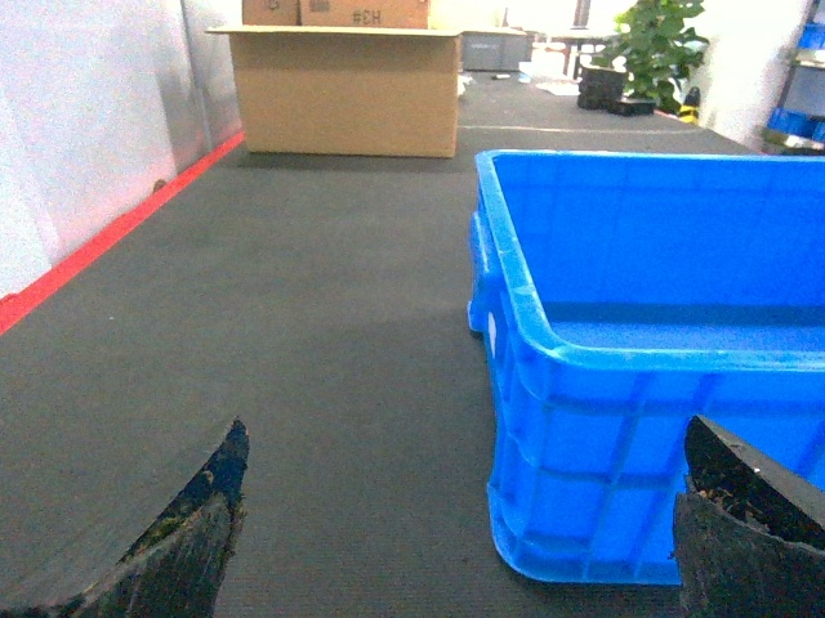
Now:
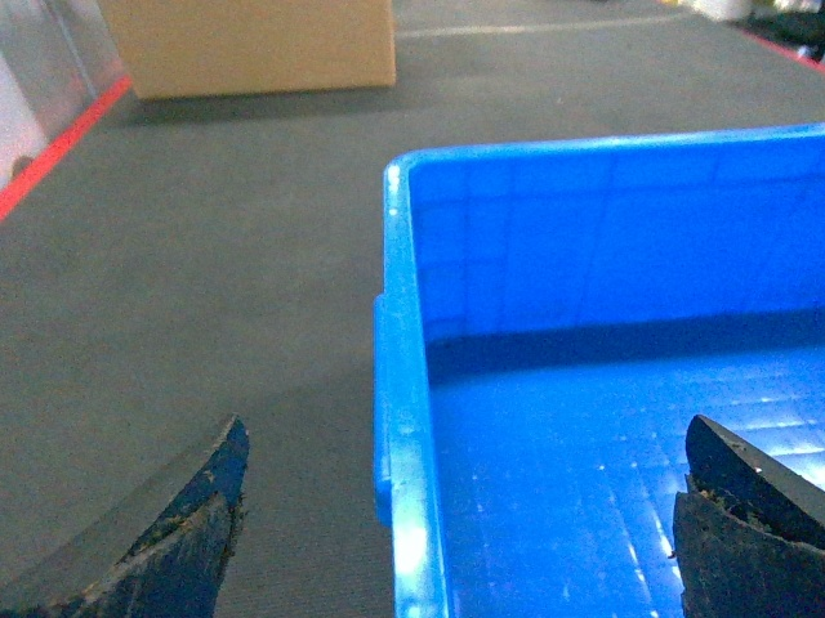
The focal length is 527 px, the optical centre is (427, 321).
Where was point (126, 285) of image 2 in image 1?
[249, 258]
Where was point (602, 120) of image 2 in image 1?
hidden
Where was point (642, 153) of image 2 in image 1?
[648, 162]
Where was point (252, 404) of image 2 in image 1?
[350, 328]
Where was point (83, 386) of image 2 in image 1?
[223, 309]
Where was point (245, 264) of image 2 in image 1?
[339, 254]
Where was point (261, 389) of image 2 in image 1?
[356, 321]
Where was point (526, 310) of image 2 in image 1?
[561, 280]
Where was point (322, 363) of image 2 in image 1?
[402, 312]
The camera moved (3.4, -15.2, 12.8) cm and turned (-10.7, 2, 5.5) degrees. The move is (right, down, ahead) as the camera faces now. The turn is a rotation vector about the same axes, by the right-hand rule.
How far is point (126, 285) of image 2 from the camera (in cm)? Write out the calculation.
In image 1: (249, 258)
Lens distortion: small
With the camera's turn undone = (249, 258) rotated by (10.7, -2, -5.5) degrees = (211, 173)
Parallax in y = 173 − 285 = -112 px
Pixels from centre = 173 − 321 = -148 px
Depth = (focal length × move down − pixels from centre × move ahead) / parallax = (527 × (-15.2) − (-148) × 12.8) / (-112) = (-8010.4 − (-1894.4)) / (-112) = -6116 / (-112) = 54.6 cm
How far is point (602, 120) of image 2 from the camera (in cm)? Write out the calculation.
In image 1: hidden, so can't triangulate
Depth by eye ≈ 85.2 cm
